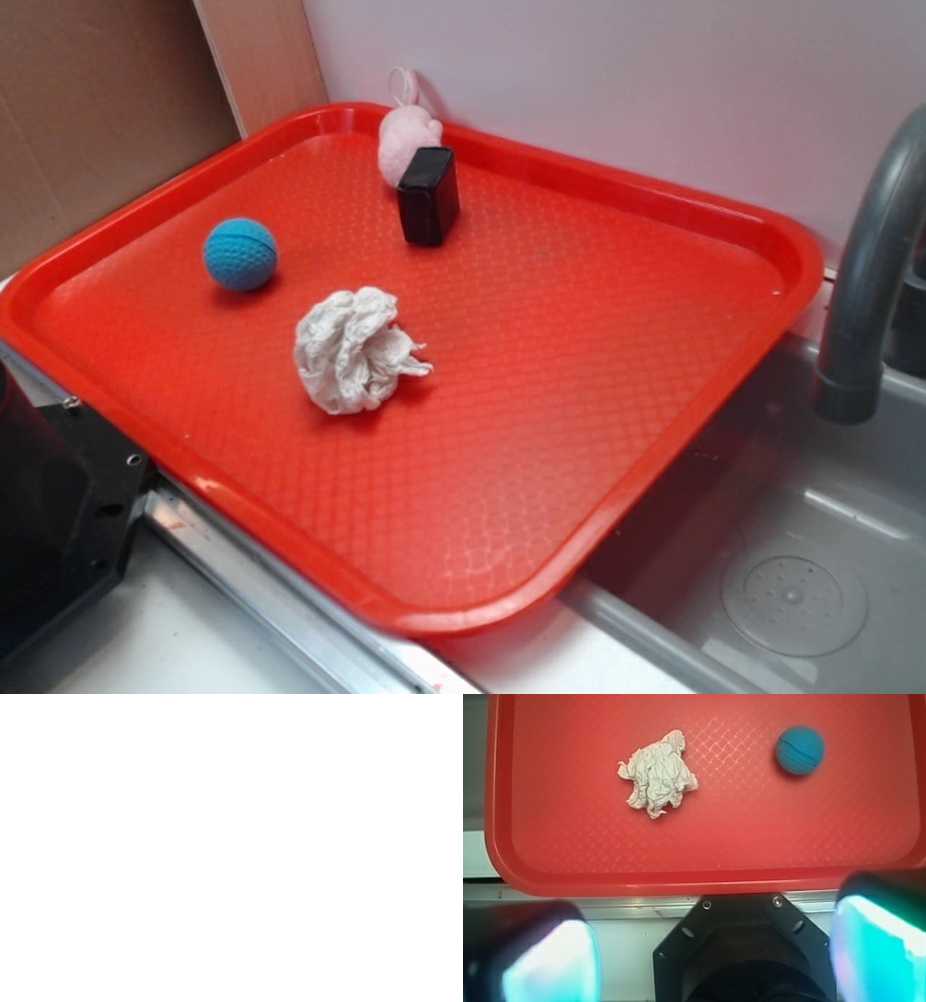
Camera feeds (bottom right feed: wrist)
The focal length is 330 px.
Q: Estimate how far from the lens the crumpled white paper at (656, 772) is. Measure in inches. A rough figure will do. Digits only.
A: 10
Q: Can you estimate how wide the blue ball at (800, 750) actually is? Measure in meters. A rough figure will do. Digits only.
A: 0.04
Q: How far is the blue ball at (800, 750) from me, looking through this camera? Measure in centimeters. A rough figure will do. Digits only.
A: 25
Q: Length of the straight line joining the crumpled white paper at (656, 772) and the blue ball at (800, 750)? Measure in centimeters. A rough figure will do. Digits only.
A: 11
